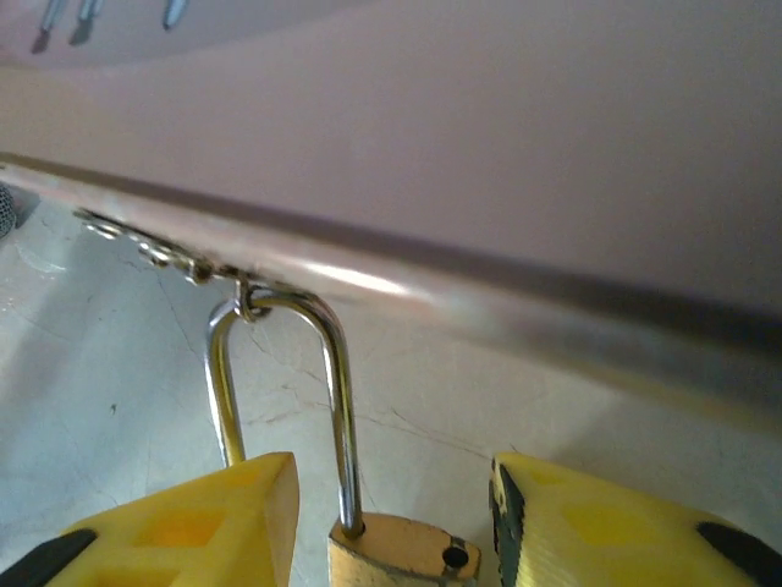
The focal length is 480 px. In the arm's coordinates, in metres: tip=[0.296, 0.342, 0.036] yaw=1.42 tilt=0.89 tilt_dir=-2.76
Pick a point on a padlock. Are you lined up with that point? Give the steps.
Padlock: pixel (403, 554)
Where the gripper would land if it went straight down: (447, 467)
Error right in the image: about -0.004 m
Error up in the image: about -0.016 m
Image right, in the arm's axes = (cos(yaw), sin(yaw)) = (cos(1.42), sin(1.42)) = (0.150, 0.989)
Image up, in the arm's axes = (-sin(yaw), cos(yaw)) = (-0.989, 0.150)
Move = error right * image right + error up * image up = -0.004 * (0.150, 0.989) + (-0.016) * (-0.989, 0.150) = (0.015, -0.006) m
Target = tip + move = (0.296, 0.342) + (0.015, -0.006) = (0.311, 0.336) m
Distance to move = sqrt(0.015^2 + (-0.006)^2) = 0.016 m
Lined up (within 0.02 m)? 0.016 < 0.02, so yes
